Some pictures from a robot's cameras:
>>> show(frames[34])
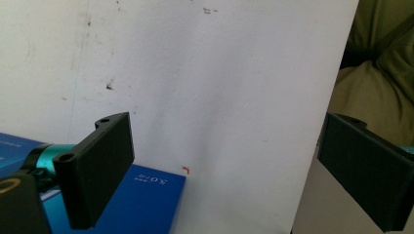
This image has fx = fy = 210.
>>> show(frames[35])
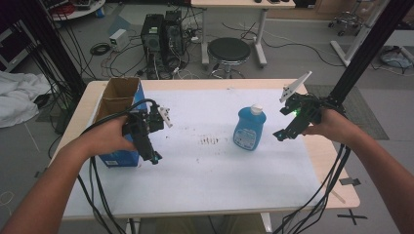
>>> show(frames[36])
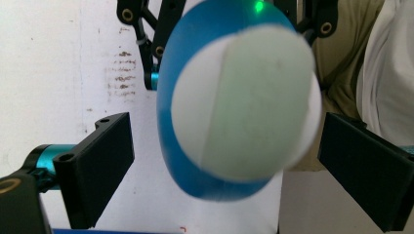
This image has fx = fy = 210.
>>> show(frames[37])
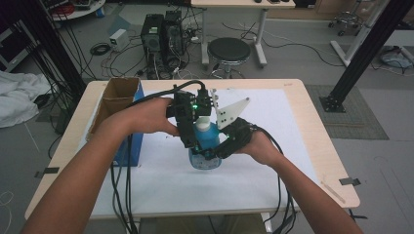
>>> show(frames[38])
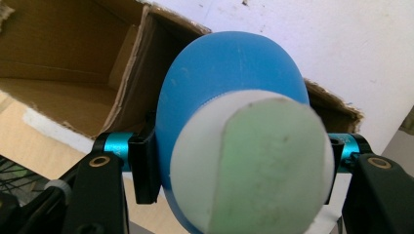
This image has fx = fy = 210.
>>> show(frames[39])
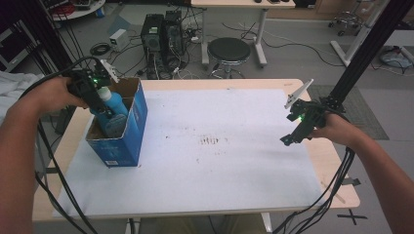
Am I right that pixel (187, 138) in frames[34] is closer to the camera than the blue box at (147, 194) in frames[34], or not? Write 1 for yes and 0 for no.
0
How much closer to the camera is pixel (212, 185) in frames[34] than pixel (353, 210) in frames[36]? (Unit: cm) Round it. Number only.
77
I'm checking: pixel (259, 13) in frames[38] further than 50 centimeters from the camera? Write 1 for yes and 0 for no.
0
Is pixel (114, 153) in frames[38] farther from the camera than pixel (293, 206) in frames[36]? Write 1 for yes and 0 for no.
0
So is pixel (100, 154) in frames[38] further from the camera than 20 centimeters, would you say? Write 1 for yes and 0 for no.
0
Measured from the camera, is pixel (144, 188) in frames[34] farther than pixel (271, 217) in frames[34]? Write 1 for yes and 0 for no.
0
